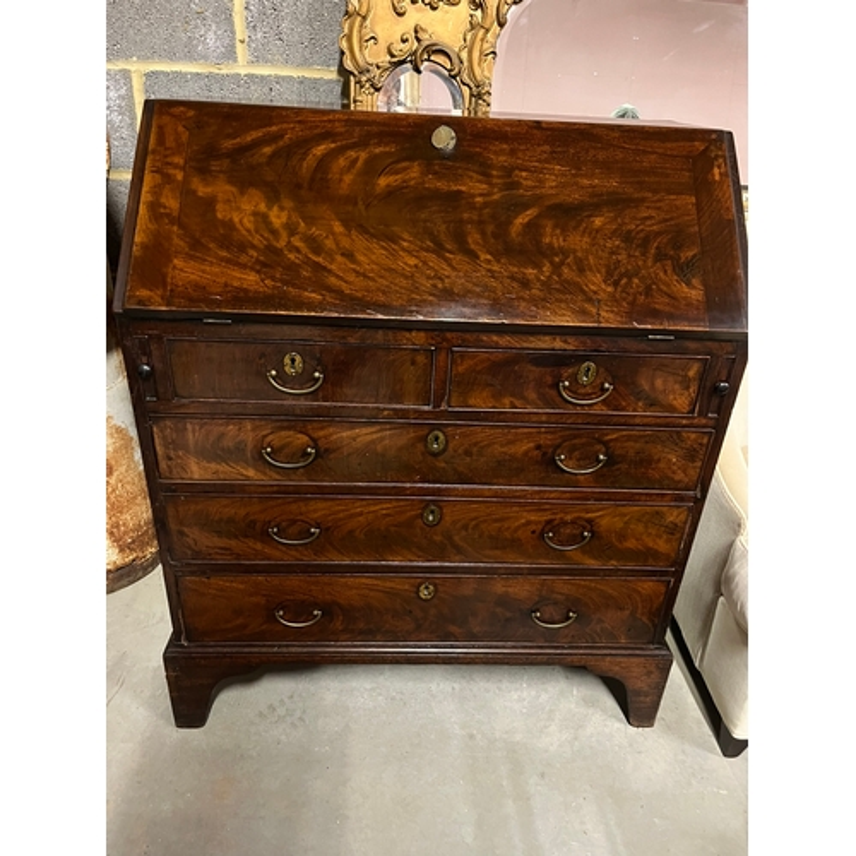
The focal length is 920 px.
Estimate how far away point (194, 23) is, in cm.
179.8
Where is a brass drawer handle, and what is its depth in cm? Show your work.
Location: (295, 391)
Edge pixels: (267, 379), (321, 384)
Size in pixels = sqrt((321 - 267)^2 + (384 - 379)^2) = 54 px
Physical size: about 8.4 cm
Distance = focal length * physical size / size in pixels = 920 * 8.4 / 54 = 143.1 cm
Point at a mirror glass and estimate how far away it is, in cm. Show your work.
Location: (420, 91)
Edge pixels: (380, 89), (461, 93)
Size in pixels = sqrt((461 - 380)^2 + (93 - 89)^2) = 81 px
Physical size: about 15.2 cm
Distance = focal length * physical size / size in pixels = 920 * 15.2 / 81 = 172.6 cm
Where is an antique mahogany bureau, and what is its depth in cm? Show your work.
Location: (428, 384)
Edge pixels: (136, 394), (742, 368)
Size in pixels = sqrt((742 - 136)^2 + (394 - 368)^2) = 607 px
Physical size: about 98.7 cm
Distance = focal length * physical size / size in pixels = 920 * 98.7 / 607 = 149.6 cm
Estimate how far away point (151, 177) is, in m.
1.449
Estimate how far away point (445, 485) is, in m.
1.555
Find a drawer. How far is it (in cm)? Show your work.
Location: (425, 454)
Edge pixels: (158, 449), (702, 459)
Size in pixels = sqrt((702 - 158)^2 + (459 - 449)^2) = 544 px
Physical size: about 90.1 cm
Distance = focal length * physical size / size in pixels = 920 * 90.1 / 544 = 152.4 cm
